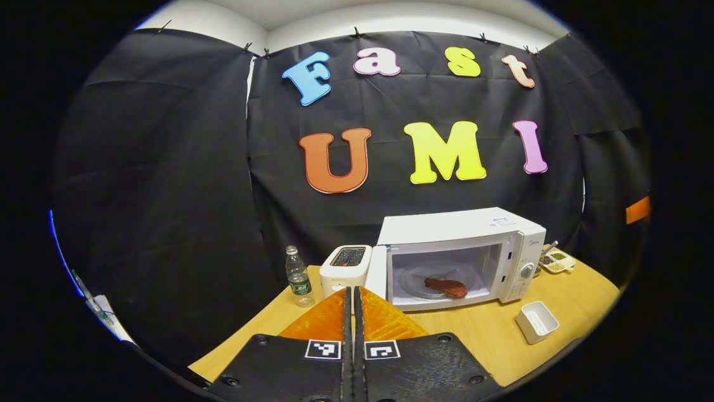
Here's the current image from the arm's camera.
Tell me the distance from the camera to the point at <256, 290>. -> It's about 756 mm away.
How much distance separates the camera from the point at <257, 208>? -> Its depth is about 803 mm.
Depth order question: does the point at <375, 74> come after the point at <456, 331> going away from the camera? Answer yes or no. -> Yes.
